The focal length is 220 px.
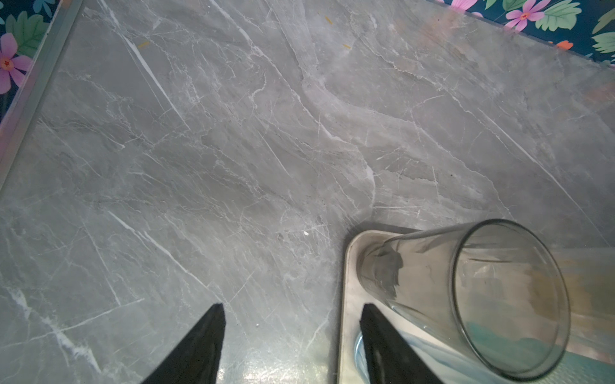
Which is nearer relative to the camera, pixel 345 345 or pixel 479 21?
pixel 345 345

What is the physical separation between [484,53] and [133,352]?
626mm

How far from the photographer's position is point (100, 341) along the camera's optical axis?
0.199 meters

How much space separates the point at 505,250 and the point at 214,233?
251 mm

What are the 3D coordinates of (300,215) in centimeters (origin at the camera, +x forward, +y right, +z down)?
(25.7, 0.6, 2.4)

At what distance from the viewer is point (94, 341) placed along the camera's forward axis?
0.198 m

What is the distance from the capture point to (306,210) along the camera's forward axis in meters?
0.260

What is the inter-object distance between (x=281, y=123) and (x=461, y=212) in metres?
0.274

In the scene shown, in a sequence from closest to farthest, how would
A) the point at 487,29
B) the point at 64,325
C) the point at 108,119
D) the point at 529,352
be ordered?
the point at 529,352
the point at 64,325
the point at 108,119
the point at 487,29

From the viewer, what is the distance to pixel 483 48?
14.75 inches

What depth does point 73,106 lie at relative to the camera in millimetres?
233

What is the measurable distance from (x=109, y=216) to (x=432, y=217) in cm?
38.1

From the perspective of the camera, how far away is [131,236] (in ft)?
0.722

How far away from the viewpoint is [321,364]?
9.08 inches

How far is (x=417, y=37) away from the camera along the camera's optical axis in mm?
350

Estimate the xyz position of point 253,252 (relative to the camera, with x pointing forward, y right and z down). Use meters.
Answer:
(0.240, -0.047, 0.061)

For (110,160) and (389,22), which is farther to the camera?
(389,22)

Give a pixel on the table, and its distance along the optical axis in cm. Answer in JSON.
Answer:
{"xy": [199, 149], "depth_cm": 25.0}
